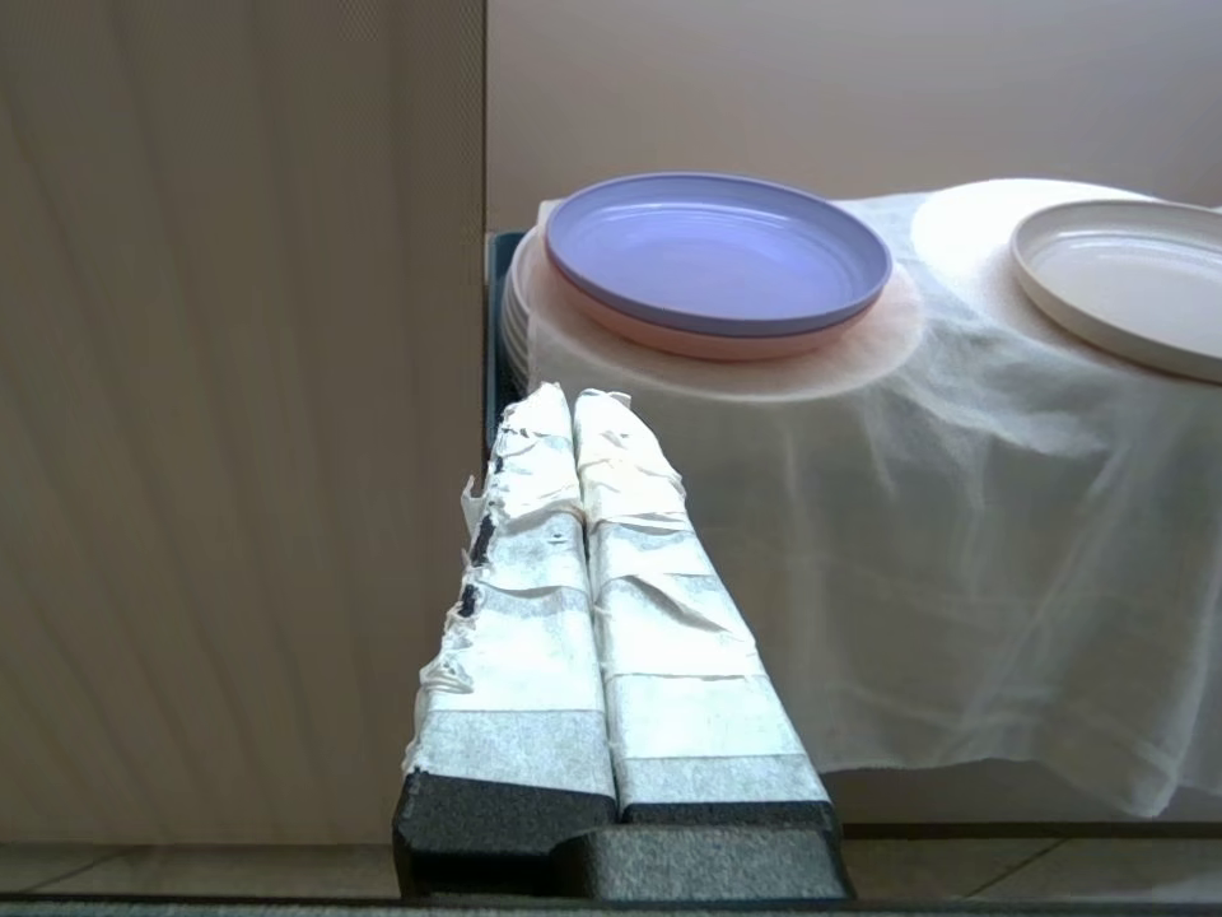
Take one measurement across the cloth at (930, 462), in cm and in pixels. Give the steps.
True size ≈ 38.6 cm
Edges: (900, 194), (965, 760)
Size in pixels = √((965 − 900)² + (760 − 194)²) = 570 px
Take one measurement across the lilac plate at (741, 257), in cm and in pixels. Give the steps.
True size ≈ 19.4 cm
Edges: (546, 234), (889, 275)
Size in pixels = √((889 − 546)² + (275 − 234)²) = 345 px
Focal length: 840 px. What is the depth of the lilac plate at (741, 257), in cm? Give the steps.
Depth = focal length × true size ÷ size in pixels = 840 × 19.4 ÷ 345 = 47.2 cm
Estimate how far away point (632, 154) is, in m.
0.66
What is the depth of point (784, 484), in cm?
42.4
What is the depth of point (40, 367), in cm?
35.6
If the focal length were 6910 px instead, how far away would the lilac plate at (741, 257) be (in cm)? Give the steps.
Depth = focal length × true size ÷ size in pixels = 6910 × 19.4 ÷ 345 = 388.6 cm
